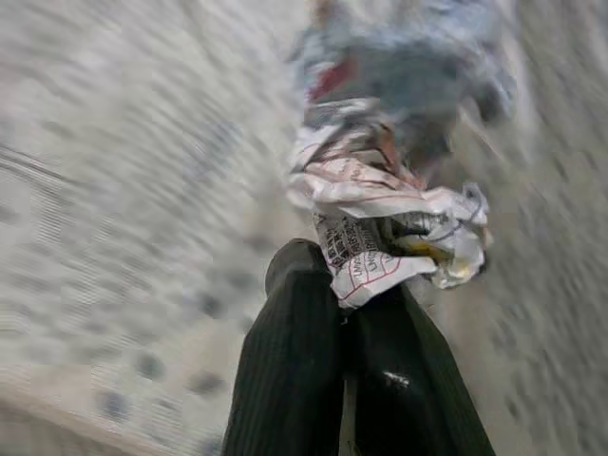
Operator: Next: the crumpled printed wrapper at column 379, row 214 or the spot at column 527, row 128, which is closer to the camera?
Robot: the crumpled printed wrapper at column 379, row 214
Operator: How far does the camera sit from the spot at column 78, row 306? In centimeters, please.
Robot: 10.5 centimetres
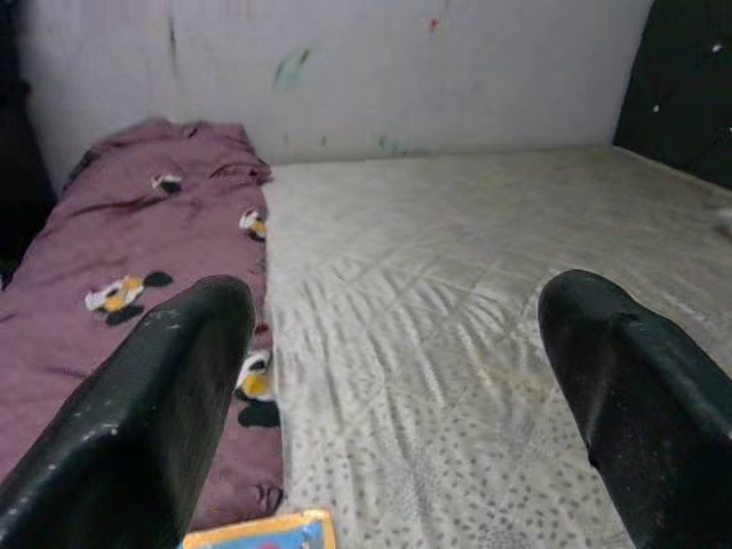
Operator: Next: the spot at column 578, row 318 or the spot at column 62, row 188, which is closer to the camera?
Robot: the spot at column 578, row 318
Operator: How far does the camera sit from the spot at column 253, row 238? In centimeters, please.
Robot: 93.6 centimetres
